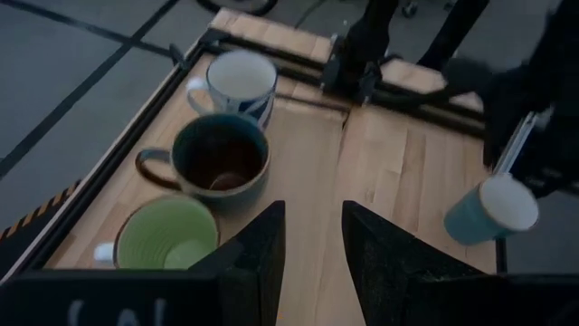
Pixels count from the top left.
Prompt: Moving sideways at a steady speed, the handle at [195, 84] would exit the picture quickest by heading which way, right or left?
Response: left

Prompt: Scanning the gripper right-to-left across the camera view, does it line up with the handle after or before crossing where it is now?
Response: after

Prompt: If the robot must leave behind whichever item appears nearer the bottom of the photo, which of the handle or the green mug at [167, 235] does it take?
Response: the handle

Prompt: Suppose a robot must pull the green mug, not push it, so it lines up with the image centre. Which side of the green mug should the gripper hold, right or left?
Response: right

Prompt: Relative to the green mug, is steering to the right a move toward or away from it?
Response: away from

